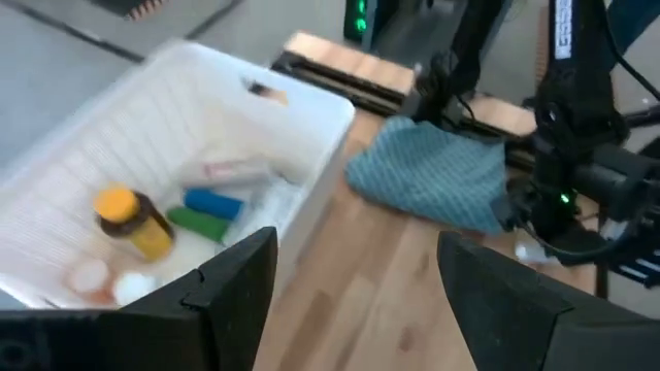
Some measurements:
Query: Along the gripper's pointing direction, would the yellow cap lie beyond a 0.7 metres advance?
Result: No.
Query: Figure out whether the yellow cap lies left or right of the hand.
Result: Left.
